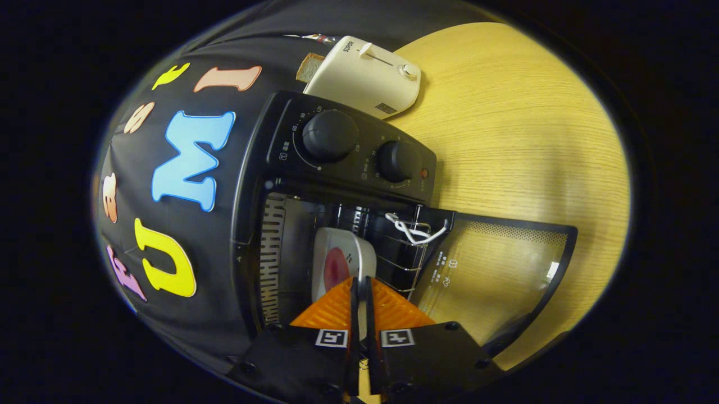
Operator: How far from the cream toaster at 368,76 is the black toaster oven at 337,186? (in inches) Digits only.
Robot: 7.2
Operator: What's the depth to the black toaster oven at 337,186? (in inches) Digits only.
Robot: 4.8
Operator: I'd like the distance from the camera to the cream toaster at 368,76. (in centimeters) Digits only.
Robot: 17.2
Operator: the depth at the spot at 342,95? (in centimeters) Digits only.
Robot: 20.8
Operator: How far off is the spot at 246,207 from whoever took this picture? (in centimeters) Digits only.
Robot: 9.1
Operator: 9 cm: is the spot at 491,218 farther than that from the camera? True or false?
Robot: True.
